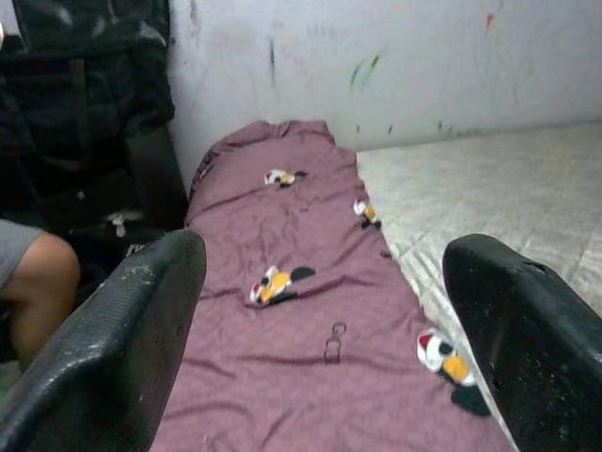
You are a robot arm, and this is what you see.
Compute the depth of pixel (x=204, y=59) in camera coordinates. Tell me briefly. Depth: 1.217 metres.
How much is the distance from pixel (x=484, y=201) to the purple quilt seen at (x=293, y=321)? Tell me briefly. Straight line: 0.601 metres.
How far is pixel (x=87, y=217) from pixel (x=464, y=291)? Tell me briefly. 1.135 metres
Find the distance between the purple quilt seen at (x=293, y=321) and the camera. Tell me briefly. Approximately 0.620 metres.
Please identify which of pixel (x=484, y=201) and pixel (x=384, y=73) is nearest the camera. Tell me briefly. Pixel (x=484, y=201) is closer to the camera.
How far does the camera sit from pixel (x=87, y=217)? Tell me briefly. It's about 1.038 metres away.
